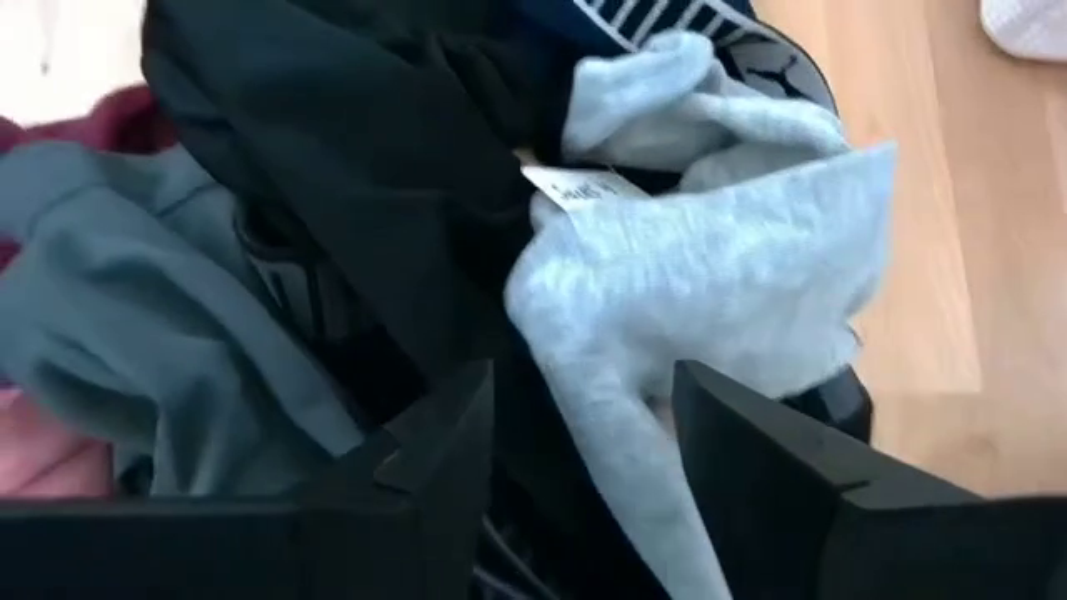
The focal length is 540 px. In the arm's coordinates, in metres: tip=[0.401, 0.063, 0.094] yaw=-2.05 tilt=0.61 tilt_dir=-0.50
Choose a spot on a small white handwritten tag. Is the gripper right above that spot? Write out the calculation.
Small white handwritten tag: pixel (576, 185)
Going straight down, the gripper lands at: (584, 393)
Gap right in the picture ~ 0.002 m
Gap up in the picture ~ 0.063 m
Picture right, in the arm's axes = (cos(yaw), sin(yaw)) = (cos(-2.05), sin(-2.05)) = (-0.461, -0.887)
Picture up, in the arm's axes = (-sin(yaw), cos(yaw)) = (0.887, -0.461)
Move = gap right * picture right + gap up * picture up = 0.002 * (-0.461, -0.887) + 0.063 * (0.887, -0.461) = (0.055, -0.031) m
Target = tip + move = (0.401, 0.063) + (0.055, -0.031) = (0.456, 0.032) m
Length of the move = sqrt(0.055**2 + (-0.031)**2) = 0.063 m
Lined up (within 0.02 m)? 0.063 >= 0.02, so no
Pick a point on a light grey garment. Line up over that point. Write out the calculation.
Light grey garment: pixel (721, 274)
Going straight down, the gripper lands at: (584, 393)
Gap right in the picture ~ 0.030 m
Gap up in the picture ~ 0.026 m
Picture right, in the arm's axes = (cos(yaw), sin(yaw)) = (cos(-2.05), sin(-2.05)) = (-0.461, -0.887)
Picture up, in the arm's axes = (-sin(yaw), cos(yaw)) = (0.887, -0.461)
Move = gap right * picture right + gap up * picture up = 0.030 * (-0.461, -0.887) + 0.026 * (0.887, -0.461) = (0.009, -0.039) m
Target = tip + move = (0.401, 0.063) + (0.009, -0.039) = (0.410, 0.024) m
Length of the move = sqrt(0.009**2 + (-0.039)**2) = 0.040 m
Lined up already (within 0.02 m)? 0.040 >= 0.02, so no
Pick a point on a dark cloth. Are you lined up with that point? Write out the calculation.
Dark cloth: pixel (354, 109)
Going straight down, the gripper lands at: (584, 393)
Gap right in the picture ~ -0.054 m
Gap up in the picture ~ 0.067 m
Picture right, in the arm's axes = (cos(yaw), sin(yaw)) = (cos(-2.05), sin(-2.05)) = (-0.461, -0.887)
Picture up, in the arm's axes = (-sin(yaw), cos(yaw)) = (0.887, -0.461)
Move = gap right * picture right + gap up * picture up = -0.054 * (-0.461, -0.887) + 0.067 * (0.887, -0.461) = (0.084, 0.017) m
Target = tip + move = (0.401, 0.063) + (0.084, 0.017) = (0.485, 0.080) m
Length of the move = sqrt(0.084**2 + 0.017**2) = 0.086 m
Lined up (within 0.02 m)? 0.086 >= 0.02, so no
